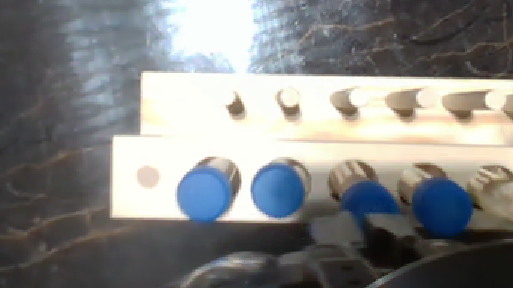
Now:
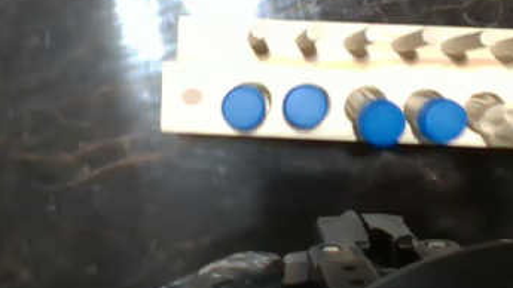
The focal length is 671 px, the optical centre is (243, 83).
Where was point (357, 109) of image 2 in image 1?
[343, 186]
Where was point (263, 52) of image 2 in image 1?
[239, 112]
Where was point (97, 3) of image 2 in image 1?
[50, 59]
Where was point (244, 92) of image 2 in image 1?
[203, 176]
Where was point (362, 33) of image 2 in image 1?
[347, 94]
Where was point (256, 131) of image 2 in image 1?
[223, 218]
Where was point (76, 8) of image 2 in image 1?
[28, 64]
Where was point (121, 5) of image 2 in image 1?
[77, 60]
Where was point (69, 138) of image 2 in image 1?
[21, 212]
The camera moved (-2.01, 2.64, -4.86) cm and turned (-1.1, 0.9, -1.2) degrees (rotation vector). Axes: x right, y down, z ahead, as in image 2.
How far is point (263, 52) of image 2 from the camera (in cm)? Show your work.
Match in image 1: (239, 112)
Lens distortion: small
Corrected for the turn = (239, 112) rotated by (1.1, -0.9, 1.2) degrees = (228, 99)
Disparity in y = 99 - 52 = 47 px
Pixels from centre = 99 - 83 = 16 px
Depth = (focal length * move down - pixels from centre * move ahead) / disparity = (671 * 2.64 - 16 * (-4.86)) / 47 = (1771.44 - (-77.76)) / 47 = 1849.2 / 47 = 39.3 cm
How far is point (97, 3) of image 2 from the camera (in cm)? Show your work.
Match in image 1: (50, 59)
Lens distortion: small
Corrected for the turn = (50, 59) rotated by (1.1, -0.9, 1.2) degrees = (39, 42)
Disparity in x = 39 - 97 = -58 px
Pixels from centre = 39 - 243 = -204 px
Depth = (focal length * move right - pixels from centre * move ahead) / disparity = (671 * (-2.01) - (-204) * (-4.86)) / (-58) = (-1348.71 - 991.44) / (-58) = -2340.15 / (-58) = 40.3 cm
